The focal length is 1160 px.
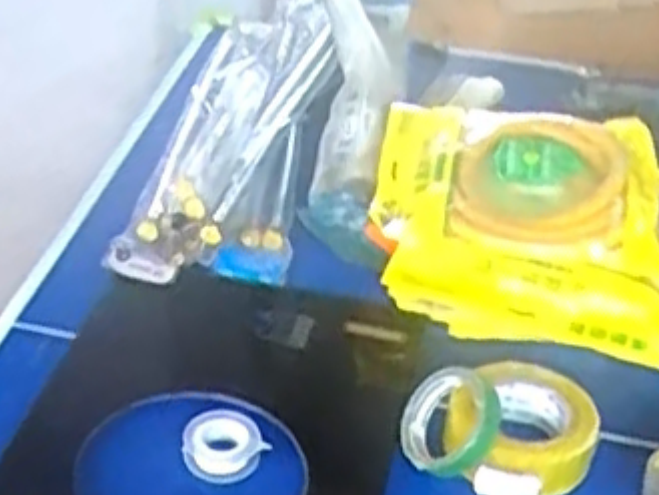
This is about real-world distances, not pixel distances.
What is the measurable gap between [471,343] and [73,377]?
0.414 meters

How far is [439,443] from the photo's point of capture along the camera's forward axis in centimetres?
105.6

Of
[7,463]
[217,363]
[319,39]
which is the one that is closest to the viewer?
[7,463]

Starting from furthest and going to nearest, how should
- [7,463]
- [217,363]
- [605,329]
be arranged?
[217,363] > [605,329] > [7,463]

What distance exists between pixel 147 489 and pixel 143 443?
4.7 cm

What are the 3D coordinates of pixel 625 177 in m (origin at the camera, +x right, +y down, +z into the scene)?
(0.296, -0.069, 1.194)

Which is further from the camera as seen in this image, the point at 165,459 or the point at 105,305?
the point at 105,305

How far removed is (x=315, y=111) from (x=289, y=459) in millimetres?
592

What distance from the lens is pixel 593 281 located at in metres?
1.129

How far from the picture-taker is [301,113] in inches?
58.59

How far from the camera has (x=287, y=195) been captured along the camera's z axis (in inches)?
54.61

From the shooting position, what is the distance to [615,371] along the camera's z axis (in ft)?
3.779

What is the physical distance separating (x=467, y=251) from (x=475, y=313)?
0.075 metres

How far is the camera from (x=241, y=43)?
1729 mm

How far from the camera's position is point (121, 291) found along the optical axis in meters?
1.218

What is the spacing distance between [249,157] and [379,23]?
0.320 metres

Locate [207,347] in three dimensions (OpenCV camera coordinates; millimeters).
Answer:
(-132, 108, 1246)

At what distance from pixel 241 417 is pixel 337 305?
0.239 metres

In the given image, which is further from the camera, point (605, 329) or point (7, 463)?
point (605, 329)

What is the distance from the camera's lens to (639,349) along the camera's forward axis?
1113 mm

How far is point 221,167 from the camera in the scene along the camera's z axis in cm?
134.3

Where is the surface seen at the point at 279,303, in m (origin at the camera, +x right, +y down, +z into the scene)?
(-0.055, 0.061, 1.259)

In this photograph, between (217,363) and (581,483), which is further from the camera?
(217,363)
